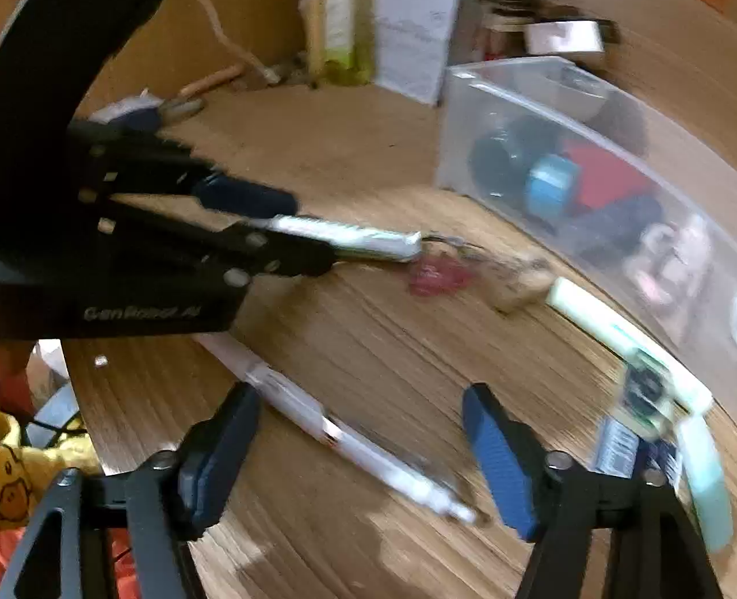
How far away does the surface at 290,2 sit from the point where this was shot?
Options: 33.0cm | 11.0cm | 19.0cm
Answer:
33.0cm
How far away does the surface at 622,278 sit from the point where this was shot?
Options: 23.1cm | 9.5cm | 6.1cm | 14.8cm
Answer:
14.8cm
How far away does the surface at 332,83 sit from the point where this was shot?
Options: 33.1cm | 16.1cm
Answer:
33.1cm
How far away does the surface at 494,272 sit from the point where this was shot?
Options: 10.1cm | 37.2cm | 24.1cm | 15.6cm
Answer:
15.6cm
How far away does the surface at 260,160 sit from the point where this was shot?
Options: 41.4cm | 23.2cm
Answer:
23.2cm
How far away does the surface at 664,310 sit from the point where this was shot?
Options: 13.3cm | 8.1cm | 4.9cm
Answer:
13.3cm
